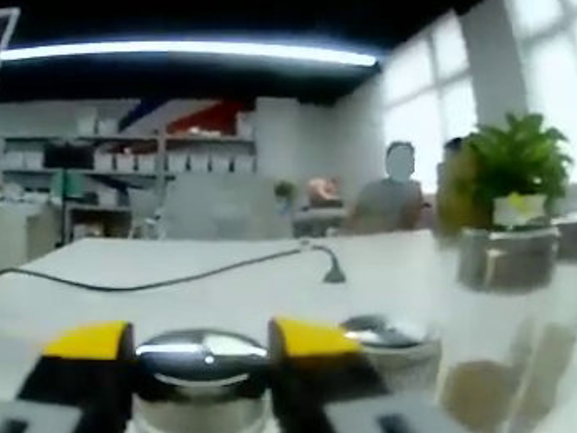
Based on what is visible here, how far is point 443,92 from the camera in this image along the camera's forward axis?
10.587 ft

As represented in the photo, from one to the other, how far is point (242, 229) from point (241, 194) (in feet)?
0.52

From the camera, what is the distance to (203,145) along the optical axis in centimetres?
513.0

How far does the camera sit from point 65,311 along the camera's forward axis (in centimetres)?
33.0

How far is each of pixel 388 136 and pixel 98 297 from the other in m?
4.43

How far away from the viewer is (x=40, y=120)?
14.057 ft

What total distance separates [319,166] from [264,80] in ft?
5.64

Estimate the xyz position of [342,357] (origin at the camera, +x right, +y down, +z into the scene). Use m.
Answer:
(0.016, 0.038, 0.088)

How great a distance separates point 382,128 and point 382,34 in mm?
1260

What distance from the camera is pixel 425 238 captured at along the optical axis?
3.797 feet

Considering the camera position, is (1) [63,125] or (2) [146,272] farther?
(1) [63,125]

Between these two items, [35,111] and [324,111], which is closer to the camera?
[35,111]

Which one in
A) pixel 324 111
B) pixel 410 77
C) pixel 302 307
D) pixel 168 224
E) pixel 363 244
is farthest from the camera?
pixel 324 111

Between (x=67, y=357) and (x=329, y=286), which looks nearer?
(x=67, y=357)

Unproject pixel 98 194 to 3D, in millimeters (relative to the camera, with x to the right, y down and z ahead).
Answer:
(-2872, -281, 4698)

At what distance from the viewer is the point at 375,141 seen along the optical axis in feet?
15.45

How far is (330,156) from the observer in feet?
19.03

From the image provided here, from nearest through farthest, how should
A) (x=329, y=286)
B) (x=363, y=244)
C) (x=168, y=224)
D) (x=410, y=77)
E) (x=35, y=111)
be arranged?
1. (x=329, y=286)
2. (x=363, y=244)
3. (x=168, y=224)
4. (x=410, y=77)
5. (x=35, y=111)

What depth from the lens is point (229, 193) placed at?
1.54 m

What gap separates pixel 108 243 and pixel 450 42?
11.608ft

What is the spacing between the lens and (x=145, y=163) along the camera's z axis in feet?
15.88

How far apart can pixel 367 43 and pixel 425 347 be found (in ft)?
15.37

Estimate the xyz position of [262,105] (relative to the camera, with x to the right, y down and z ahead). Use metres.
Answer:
(-0.387, -1.813, 5.469)
